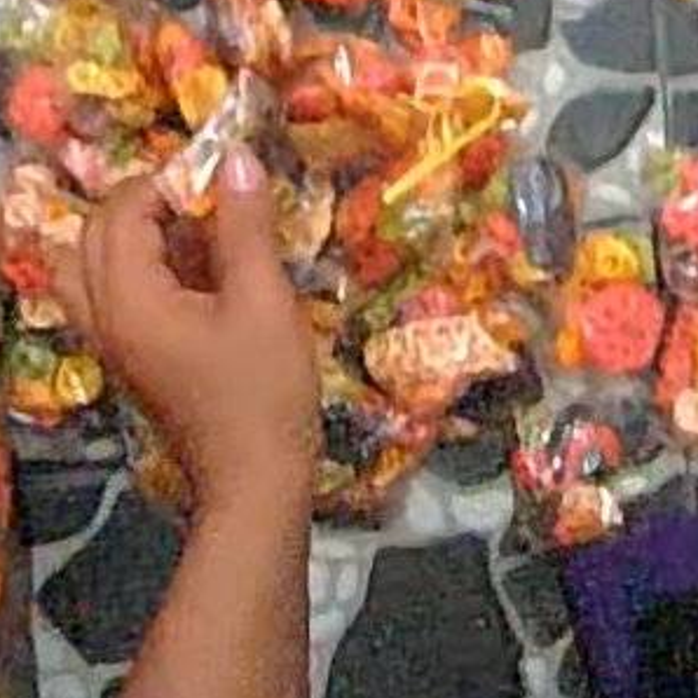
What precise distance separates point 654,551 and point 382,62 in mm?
280

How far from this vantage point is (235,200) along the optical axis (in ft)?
1.679

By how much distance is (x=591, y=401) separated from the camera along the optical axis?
0.653 m

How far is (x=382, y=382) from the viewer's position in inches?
23.79

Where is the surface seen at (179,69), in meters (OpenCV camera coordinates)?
(-0.074, -0.123, 0.586)

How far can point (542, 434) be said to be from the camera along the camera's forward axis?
0.643 meters

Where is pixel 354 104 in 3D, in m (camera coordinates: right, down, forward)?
(0.003, -0.107, 0.573)

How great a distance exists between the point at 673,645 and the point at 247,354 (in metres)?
0.297

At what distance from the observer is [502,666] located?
682 millimetres

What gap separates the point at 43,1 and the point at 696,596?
42.5cm

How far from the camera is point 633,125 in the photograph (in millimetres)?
634

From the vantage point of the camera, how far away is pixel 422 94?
593 millimetres

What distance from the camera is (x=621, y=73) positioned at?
63.0 cm

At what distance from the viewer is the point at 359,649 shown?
681mm

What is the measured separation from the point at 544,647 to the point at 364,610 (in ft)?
0.307

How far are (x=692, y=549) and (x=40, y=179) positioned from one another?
1.187ft

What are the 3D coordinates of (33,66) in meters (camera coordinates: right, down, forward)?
(-0.141, -0.128, 0.611)
